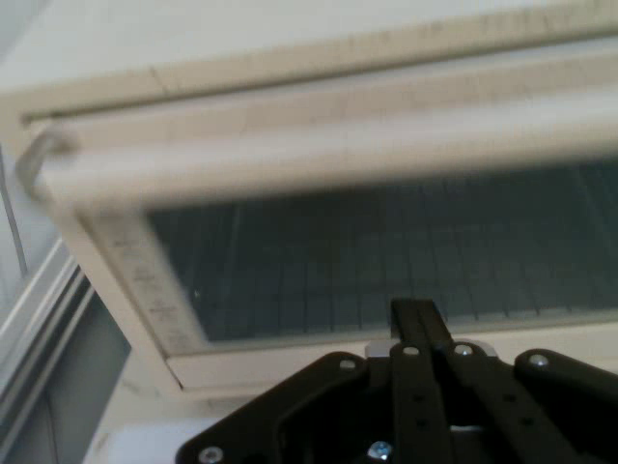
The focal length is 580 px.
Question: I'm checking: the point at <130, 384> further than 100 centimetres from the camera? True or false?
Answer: False

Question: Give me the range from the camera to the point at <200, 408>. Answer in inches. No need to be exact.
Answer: 19 inches

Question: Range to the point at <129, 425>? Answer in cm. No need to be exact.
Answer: 50 centimetres

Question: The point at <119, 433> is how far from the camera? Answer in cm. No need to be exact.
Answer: 49 centimetres

